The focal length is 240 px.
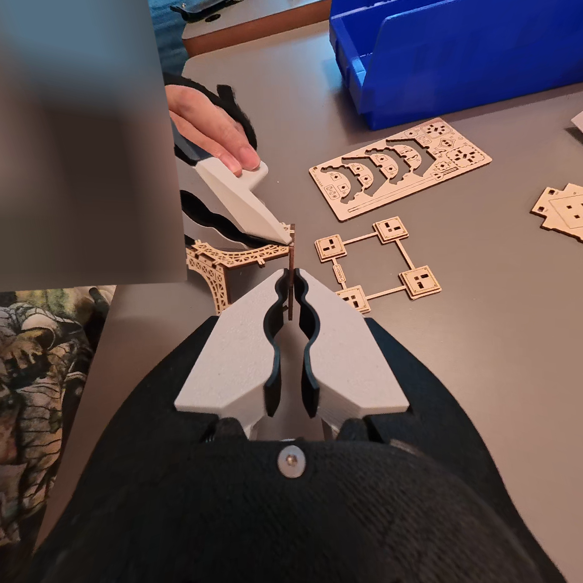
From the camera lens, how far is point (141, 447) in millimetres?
55

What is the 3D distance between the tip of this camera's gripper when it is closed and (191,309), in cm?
12.9

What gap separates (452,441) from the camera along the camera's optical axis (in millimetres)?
57

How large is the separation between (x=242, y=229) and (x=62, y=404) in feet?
0.74

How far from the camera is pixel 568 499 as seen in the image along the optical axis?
135 mm

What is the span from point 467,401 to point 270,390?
16.0 cm

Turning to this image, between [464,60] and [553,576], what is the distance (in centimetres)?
36.2

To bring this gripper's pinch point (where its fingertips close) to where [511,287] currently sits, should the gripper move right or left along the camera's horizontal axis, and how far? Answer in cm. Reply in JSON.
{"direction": "right", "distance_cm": 17.1}

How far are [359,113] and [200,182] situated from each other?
0.24 metres

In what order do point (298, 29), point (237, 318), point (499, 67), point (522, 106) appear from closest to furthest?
point (237, 318) < point (499, 67) < point (522, 106) < point (298, 29)

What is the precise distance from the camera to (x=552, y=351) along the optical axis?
16.7 centimetres

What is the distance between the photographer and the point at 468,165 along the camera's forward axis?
0.810 ft

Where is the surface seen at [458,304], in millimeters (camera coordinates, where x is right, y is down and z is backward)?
(131, 10, -192)

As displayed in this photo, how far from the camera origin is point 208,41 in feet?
1.61

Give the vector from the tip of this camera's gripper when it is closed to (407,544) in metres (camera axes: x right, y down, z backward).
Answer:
(0.019, 0.056, 0.113)

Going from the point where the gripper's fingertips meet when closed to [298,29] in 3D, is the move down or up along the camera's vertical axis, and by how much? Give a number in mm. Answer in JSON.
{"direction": "up", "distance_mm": 487}

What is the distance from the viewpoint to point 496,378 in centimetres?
16.6

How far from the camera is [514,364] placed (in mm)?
168

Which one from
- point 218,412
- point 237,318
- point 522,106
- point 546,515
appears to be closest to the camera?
point 218,412

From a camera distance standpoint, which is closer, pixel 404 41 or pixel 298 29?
pixel 404 41

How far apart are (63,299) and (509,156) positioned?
1.504ft

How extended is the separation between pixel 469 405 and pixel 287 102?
0.43 meters

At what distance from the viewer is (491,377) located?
16.7cm

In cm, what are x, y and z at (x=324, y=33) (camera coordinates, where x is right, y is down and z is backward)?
(5.9, -46.4, -44.0)

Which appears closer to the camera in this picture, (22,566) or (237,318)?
(237,318)

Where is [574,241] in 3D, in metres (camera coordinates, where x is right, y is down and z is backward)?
(0.228, -0.040, -0.197)

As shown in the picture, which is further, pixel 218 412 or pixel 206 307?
pixel 206 307
